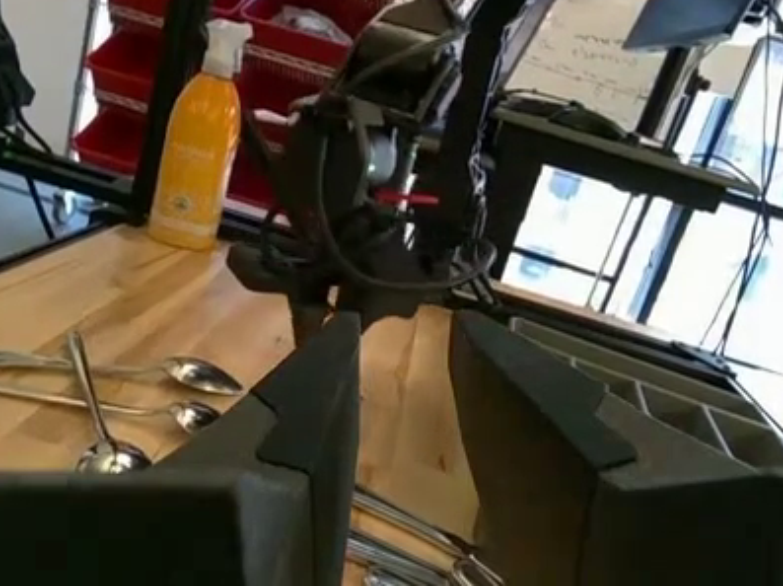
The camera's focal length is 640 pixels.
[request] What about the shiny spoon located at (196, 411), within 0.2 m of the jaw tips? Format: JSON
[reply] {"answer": false}
